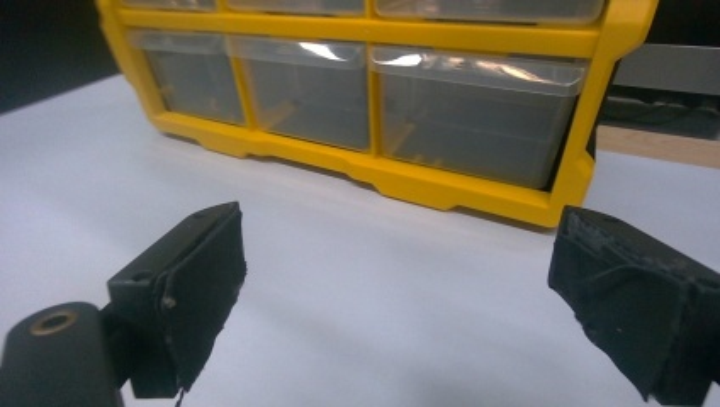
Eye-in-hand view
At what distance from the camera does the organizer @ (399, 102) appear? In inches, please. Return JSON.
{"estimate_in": 9.5}
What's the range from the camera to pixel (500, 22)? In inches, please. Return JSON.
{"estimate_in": 7.4}
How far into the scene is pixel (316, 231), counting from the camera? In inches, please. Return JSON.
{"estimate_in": 9.8}
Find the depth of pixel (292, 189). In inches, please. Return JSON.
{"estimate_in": 11.4}
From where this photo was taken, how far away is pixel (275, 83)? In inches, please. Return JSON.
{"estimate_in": 11.1}
